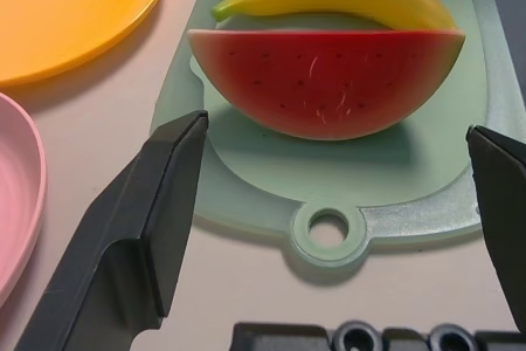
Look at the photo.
What's the range from the camera to the watermelon? Roughly is fine. Tell me briefly.
Answer: The camera depth at the watermelon is 22 centimeters.
What would the watermelon measure tip to tip? Roughly is fine. Use a full sentence.
Answer: In the real world, the longest dimension of the watermelon is about 11 centimeters.
